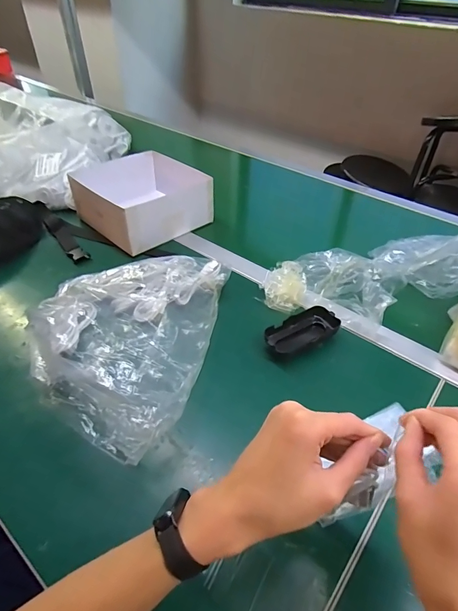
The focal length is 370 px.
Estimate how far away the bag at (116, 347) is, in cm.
47.8
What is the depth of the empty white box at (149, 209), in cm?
74.2
